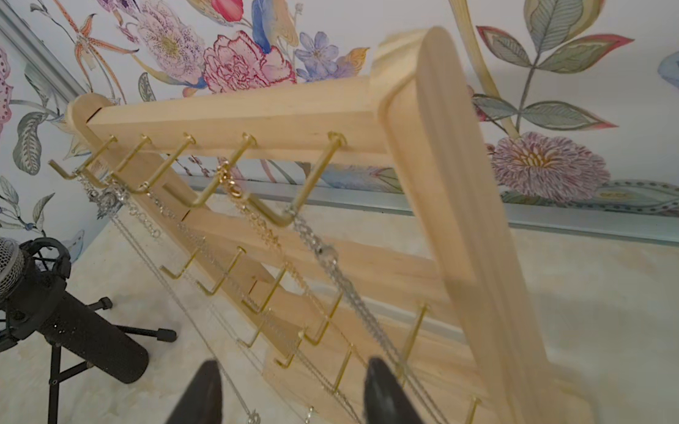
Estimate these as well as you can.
Need to know if the spot at pixel column 144, row 415 is further from the camera than the spot at pixel column 37, row 40.
No.
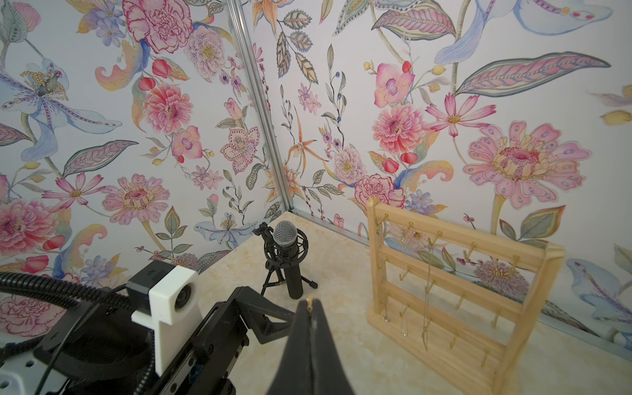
Need to know if the spot at pixel column 327, row 335 is further from the camera than the spot at pixel column 287, row 95.
No.
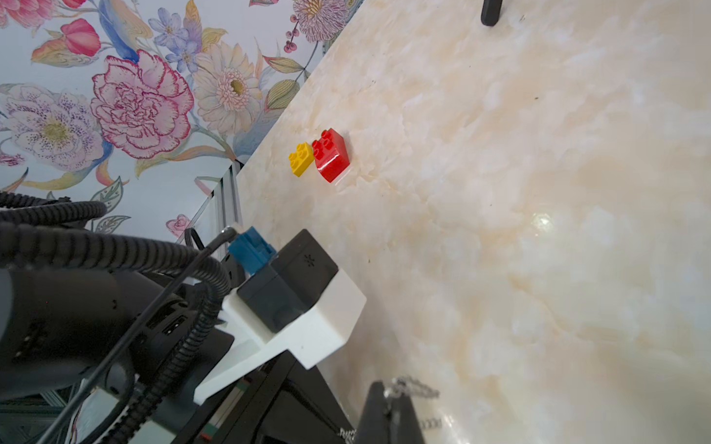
Need to know if the spot at pixel column 617, row 15 is further from the camera than the spot at pixel column 364, row 124.
No.
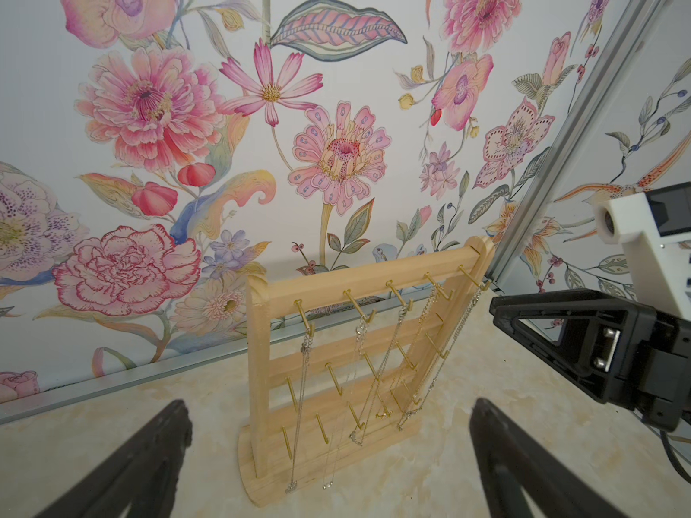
Need to know if the spot at pixel column 366, row 204 is further from the camera than the spot at pixel column 394, row 248.
No.
